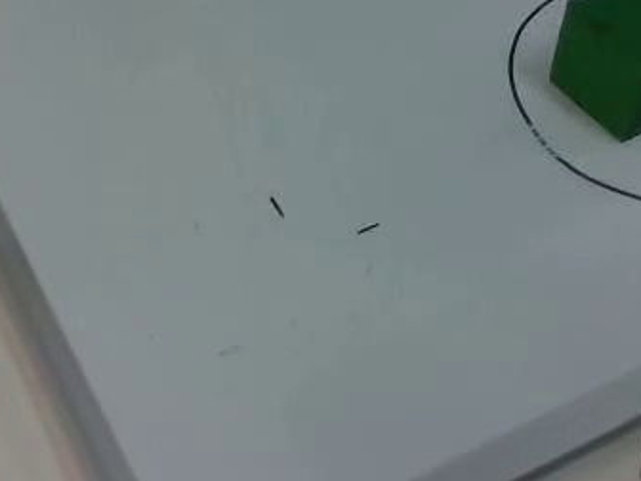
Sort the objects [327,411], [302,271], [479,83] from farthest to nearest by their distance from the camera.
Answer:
[479,83] → [302,271] → [327,411]

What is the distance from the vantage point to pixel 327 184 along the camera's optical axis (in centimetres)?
51.6

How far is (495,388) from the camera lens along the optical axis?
1.480ft

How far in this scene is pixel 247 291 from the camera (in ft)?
1.567

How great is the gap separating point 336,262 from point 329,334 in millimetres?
37

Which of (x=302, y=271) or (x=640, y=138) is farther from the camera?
(x=640, y=138)

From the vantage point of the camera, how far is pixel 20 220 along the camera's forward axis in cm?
50.0

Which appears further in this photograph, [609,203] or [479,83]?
[479,83]

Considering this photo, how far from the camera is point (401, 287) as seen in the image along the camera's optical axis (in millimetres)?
480

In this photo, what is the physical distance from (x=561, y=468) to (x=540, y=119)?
0.179 m

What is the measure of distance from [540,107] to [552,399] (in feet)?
0.518

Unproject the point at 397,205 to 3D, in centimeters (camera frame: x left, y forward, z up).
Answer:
(-3.3, 50.8, 1.5)

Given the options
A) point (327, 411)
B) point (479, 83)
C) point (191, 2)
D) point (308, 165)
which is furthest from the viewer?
point (191, 2)

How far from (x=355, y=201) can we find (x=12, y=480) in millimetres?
185

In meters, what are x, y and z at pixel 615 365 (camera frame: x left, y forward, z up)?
(-0.112, 0.458, -0.048)

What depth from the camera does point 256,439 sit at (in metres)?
0.434

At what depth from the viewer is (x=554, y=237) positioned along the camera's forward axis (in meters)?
0.499

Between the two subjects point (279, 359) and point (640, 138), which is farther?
point (640, 138)

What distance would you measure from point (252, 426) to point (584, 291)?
0.147 m

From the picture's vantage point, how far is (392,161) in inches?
20.69

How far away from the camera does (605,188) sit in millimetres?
517

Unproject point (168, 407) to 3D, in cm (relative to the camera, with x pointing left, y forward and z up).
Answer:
(5.7, 44.2, -6.3)

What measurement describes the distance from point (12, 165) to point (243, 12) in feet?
0.483
